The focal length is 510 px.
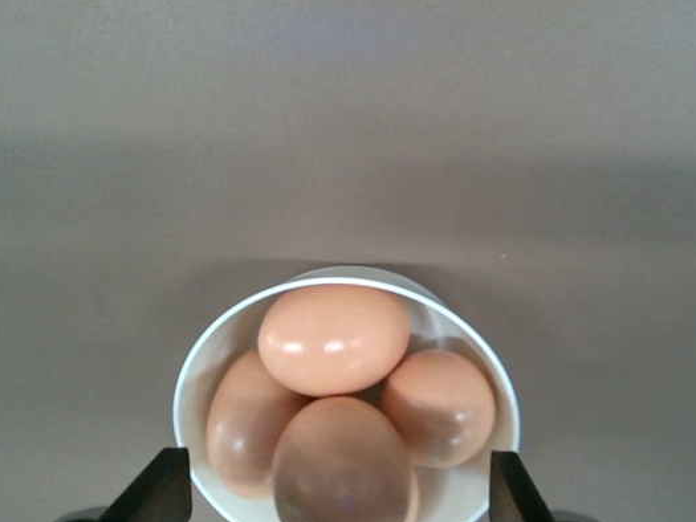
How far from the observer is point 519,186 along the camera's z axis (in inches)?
7.35

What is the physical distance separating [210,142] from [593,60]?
138mm

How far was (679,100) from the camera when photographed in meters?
0.173

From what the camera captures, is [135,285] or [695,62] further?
[135,285]

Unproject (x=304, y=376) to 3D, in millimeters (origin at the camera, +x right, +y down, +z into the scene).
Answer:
(-14, 37, 164)

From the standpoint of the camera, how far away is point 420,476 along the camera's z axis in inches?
7.63

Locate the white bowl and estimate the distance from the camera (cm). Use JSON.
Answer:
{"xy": [202, 367], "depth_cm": 18.1}

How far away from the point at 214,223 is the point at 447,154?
0.092 meters

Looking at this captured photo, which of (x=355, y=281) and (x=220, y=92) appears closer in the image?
(x=355, y=281)

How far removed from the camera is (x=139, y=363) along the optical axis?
0.738 feet

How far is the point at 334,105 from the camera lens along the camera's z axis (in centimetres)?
18.4

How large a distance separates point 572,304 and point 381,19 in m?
0.128

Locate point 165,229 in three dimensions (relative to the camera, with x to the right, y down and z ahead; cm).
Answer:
(-7.1, -1.2, 20.4)

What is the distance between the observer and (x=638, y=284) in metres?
0.194

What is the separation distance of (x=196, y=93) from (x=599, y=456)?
22.5 cm

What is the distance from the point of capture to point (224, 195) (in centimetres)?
19.8

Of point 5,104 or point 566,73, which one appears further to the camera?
point 5,104

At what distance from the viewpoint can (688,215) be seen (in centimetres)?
18.5
